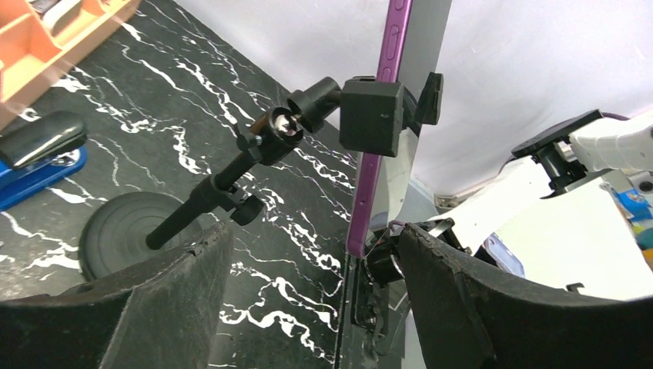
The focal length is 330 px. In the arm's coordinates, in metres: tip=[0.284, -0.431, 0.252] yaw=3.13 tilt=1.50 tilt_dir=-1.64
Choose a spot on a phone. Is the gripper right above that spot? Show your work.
Phone: at (416, 19)
Where the gripper would land: (143, 319)
Offset right in the picture ≈ -0.016 m (measured in the arm's xy plane; from this camera angle, the point appears right of the landing spot)
Offset up in the picture ≈ 0.050 m
Picture right, in the arm's axes = (cos(yaw), sin(yaw)) = (cos(3.13), sin(3.13)) = (-1.000, 0.012)
Picture up, in the arm's axes = (-sin(yaw), cos(yaw)) = (-0.012, -1.000)
Move = offset right × picture right + offset up × picture up = -0.016 × (-1.000, 0.012) + 0.050 × (-0.012, -1.000) = (0.015, -0.050) m
Target = tip + move = (0.284, -0.431) + (0.015, -0.050) = (0.299, -0.481) m
Length of the move = √(0.015² + (-0.050)²) = 0.052 m
Lined up (within 0.02 m)? 0.052 ≥ 0.02, so no
